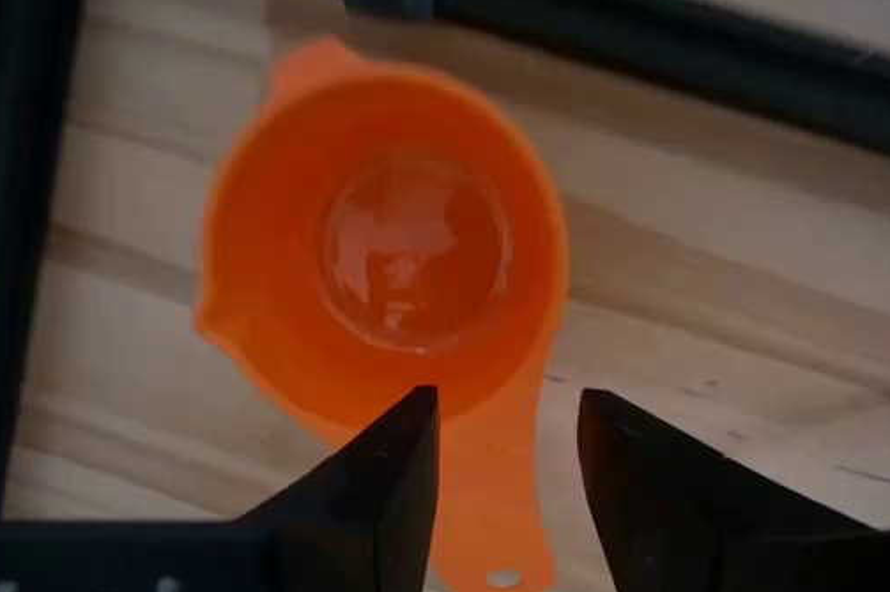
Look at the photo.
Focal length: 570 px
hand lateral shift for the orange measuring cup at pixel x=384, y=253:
left by 3 cm
